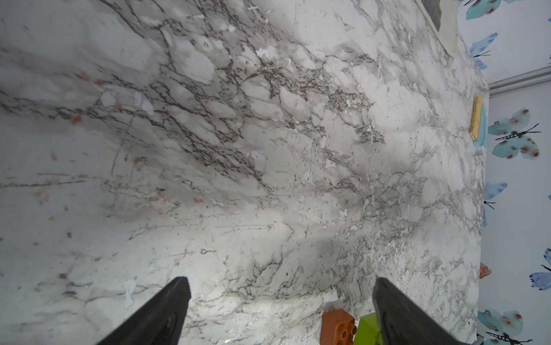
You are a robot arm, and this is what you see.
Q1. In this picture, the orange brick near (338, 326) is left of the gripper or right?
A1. Right.

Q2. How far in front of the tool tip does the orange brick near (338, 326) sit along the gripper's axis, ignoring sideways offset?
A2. 5.0 cm.

